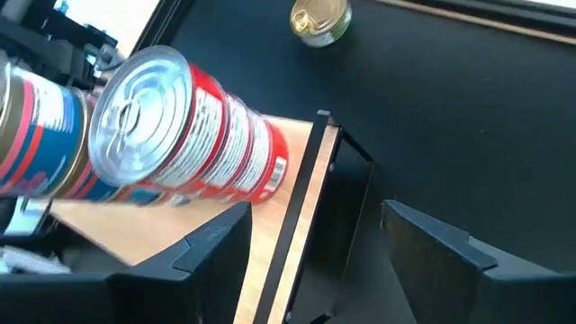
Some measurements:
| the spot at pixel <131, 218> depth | 335 mm. |
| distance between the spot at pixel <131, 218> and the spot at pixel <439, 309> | 345 mm. |
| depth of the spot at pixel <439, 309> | 72 mm. |
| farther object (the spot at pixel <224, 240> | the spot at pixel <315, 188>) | The spot at pixel <315, 188>. |
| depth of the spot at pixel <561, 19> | 311 mm. |
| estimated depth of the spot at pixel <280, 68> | 476 mm. |
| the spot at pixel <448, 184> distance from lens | 333 mm. |
